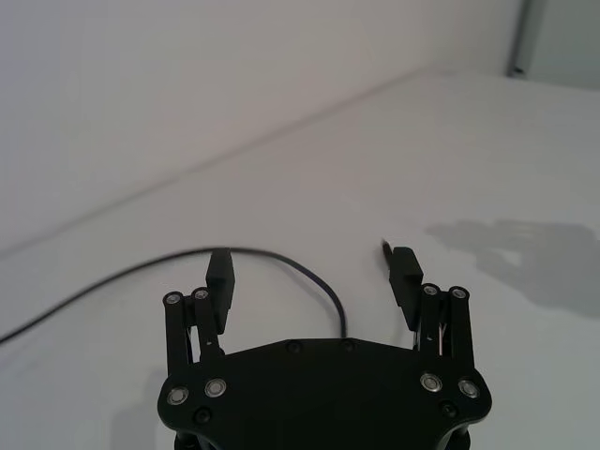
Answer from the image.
Query: Depth of the surface at (407, 43) minus depth of the surface at (224, 284), in inches? Just the number.
Result: 19.7
Query: Can you estimate how far the surface at (440, 97) is from the surface at (533, 188), in inches? Just the number.
Result: 12.7
Query: Calculate the distance from the surface at (471, 262) to the surface at (120, 413). Use inches. Just the number.
Result: 10.6
Query: From the surface at (347, 142), how far is the surface at (407, 43), in inches? Just the number.
Result: 11.7
Query: Say which is nearer to the lens: the surface at (533, 188) or the surface at (347, 142).
Result: surface at (533, 188)
Query: The surface at (120, 413) is how far from the camera, in inches? Just the number.
Result: 8.2
Query: I want to know how far the surface at (440, 97) is from the camera. Use inches. Just the number.
Result: 25.1
